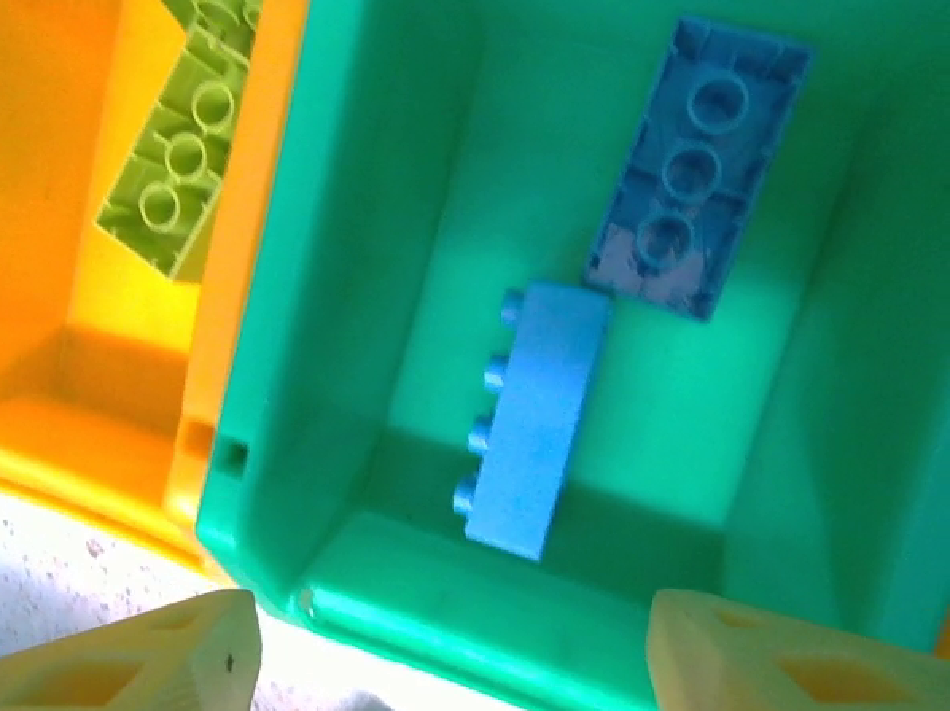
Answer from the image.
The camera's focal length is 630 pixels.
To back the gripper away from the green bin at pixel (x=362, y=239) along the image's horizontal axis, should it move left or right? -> Right.
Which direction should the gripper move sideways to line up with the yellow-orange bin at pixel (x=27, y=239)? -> Left.
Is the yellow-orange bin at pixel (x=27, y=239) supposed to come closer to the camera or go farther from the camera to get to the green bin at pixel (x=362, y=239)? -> Closer.
